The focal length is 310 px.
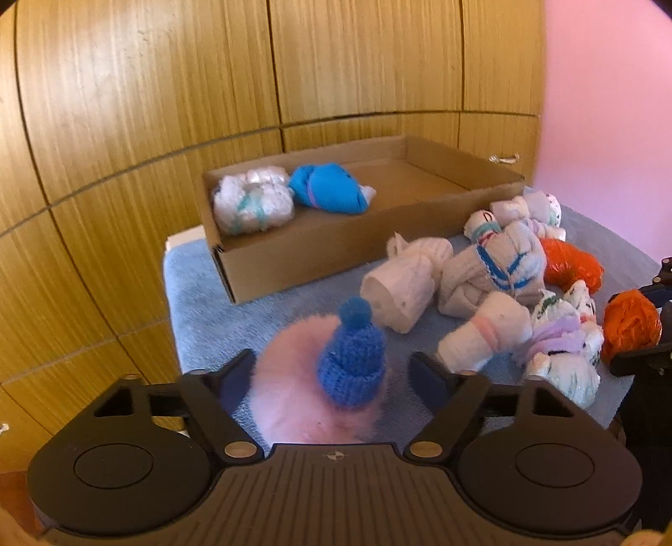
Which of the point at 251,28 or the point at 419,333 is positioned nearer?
the point at 419,333

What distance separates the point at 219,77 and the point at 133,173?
0.143 metres

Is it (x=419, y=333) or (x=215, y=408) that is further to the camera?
(x=419, y=333)

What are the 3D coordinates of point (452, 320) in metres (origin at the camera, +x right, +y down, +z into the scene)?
(0.079, 0.026, 0.212)

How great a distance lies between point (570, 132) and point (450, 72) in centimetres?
34.2

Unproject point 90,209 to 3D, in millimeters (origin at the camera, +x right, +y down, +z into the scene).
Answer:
(-283, -83, 269)

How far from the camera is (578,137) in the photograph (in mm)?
514

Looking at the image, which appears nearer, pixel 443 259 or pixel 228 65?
pixel 443 259

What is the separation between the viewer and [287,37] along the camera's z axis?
29.5 cm

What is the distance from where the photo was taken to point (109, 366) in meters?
0.380

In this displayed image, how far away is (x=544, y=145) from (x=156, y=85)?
2.598ft

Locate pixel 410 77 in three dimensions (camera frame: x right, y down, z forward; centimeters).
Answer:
(11.2, -32.7, 42.0)

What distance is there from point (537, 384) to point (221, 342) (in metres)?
0.202

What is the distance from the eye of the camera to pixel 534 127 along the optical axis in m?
0.627

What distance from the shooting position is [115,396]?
7.0cm

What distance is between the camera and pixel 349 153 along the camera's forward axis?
0.425 metres

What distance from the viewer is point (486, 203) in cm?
27.9

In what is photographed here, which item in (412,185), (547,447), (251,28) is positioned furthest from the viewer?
(412,185)

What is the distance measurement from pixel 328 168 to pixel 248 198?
0.277 ft

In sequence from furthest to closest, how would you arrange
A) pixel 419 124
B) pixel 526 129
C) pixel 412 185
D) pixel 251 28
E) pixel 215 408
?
pixel 526 129 > pixel 419 124 > pixel 412 185 > pixel 251 28 > pixel 215 408

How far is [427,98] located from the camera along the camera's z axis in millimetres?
458

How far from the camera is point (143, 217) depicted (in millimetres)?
317

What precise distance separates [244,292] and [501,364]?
0.607 ft
